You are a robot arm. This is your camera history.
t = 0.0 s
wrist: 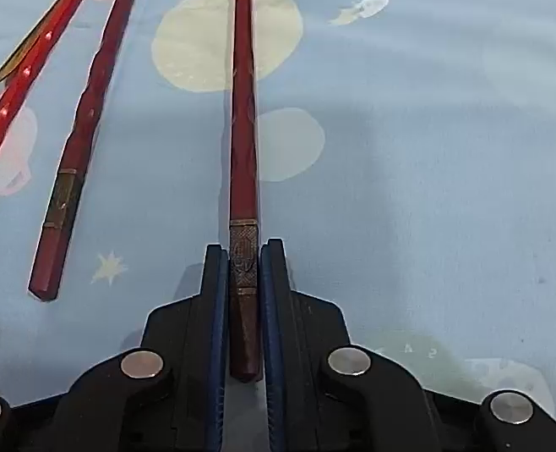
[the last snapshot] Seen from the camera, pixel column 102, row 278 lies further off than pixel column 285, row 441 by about 6.8 cm.
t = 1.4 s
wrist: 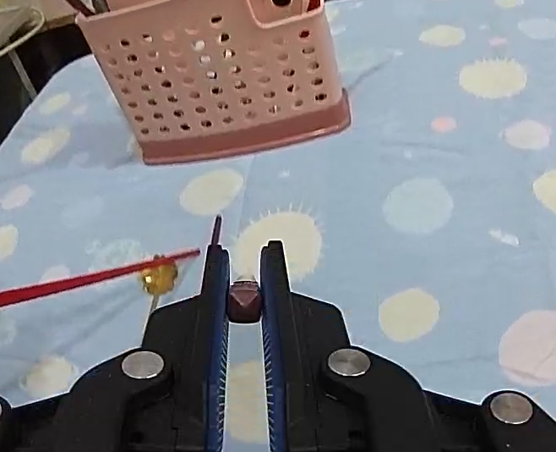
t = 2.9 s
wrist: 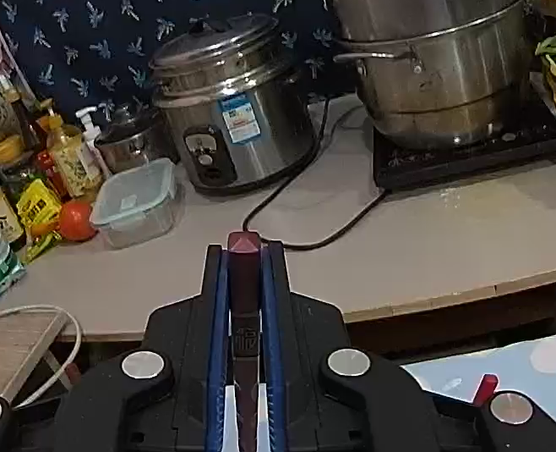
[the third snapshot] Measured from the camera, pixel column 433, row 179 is 71.1 cm away.
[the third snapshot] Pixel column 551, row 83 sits 60.7 cm from the camera.
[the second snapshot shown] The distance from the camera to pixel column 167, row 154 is 44.4 cm.
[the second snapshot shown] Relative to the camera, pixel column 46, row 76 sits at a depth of 86.1 cm.
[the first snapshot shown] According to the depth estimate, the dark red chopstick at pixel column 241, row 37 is 16.3 cm from the camera.
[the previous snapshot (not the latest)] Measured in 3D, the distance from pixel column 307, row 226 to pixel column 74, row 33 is 69.1 cm.
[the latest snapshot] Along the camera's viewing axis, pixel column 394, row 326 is 60.8 cm out.
